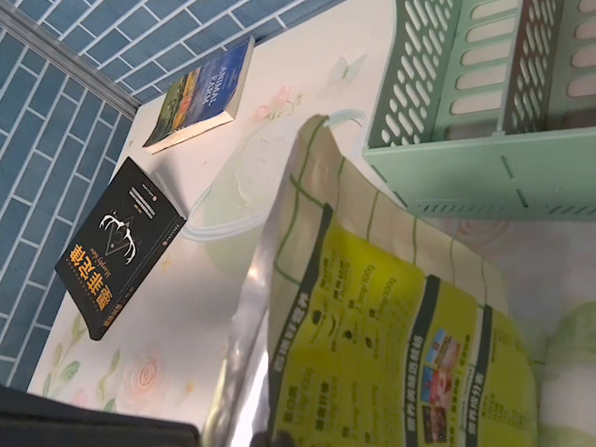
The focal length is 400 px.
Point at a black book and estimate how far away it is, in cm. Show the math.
Position in the image: (131, 226)
Edges: (75, 301), (158, 187)
Size in the image = sqrt((158 - 75)**2 + (301 - 187)**2) = 141 px
Physical size ~ 20.8 cm
Depth = focal length * physical size / size in the image = 400 * 20.8 / 141 = 59.0 cm
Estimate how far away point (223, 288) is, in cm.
45.2
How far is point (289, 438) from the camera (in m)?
0.085
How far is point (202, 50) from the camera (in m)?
0.713
